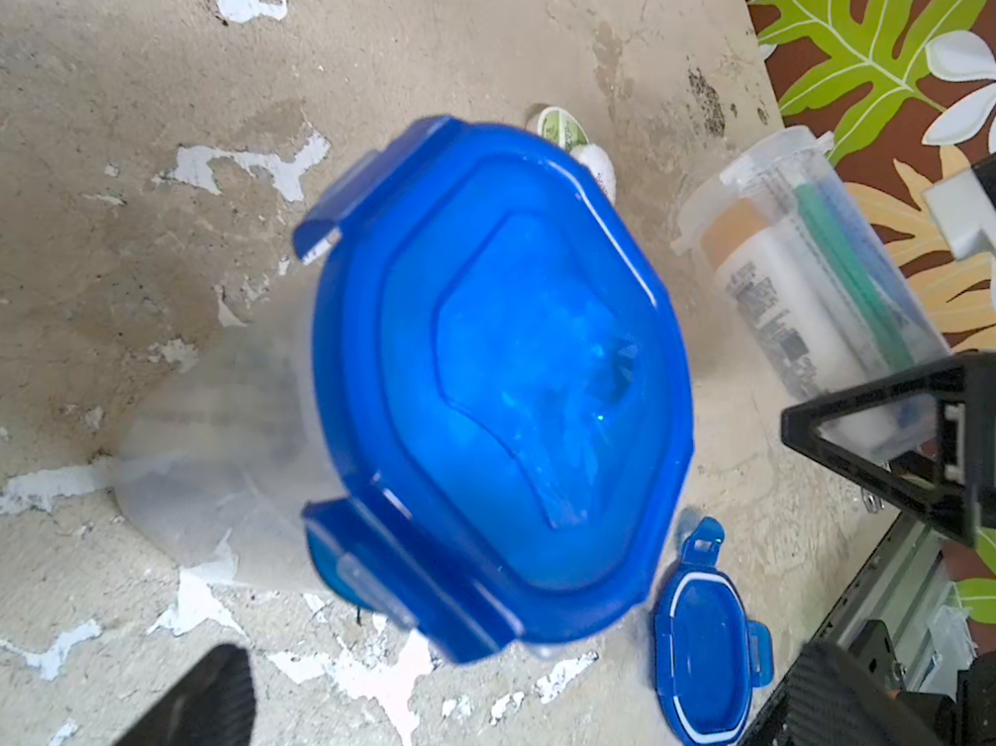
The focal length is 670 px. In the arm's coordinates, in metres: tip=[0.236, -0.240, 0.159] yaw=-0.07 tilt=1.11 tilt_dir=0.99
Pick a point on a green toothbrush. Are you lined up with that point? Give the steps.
Green toothbrush: pixel (838, 263)
Where the gripper would land if it went straight down: (175, 656)
Offset right in the image ≈ 0.209 m
Offset up in the image ≈ 0.146 m
Image right, in the arm's axes = (cos(yaw), sin(yaw)) = (cos(-0.07), sin(-0.07)) = (0.998, -0.070)
Image up, in the arm's axes = (-sin(yaw), cos(yaw)) = (0.070, 0.998)
Move = offset right × image right + offset up × image up = 0.209 × (0.998, -0.070) + 0.146 × (0.070, 0.998) = (0.219, 0.131) m
New position = tip + move = (0.236, -0.240) + (0.219, 0.131) = (0.455, -0.109) m
Distance to move = √(0.219² + 0.131²) = 0.255 m
Lined up (within 0.02 m)? 0.255 ≥ 0.02, so no
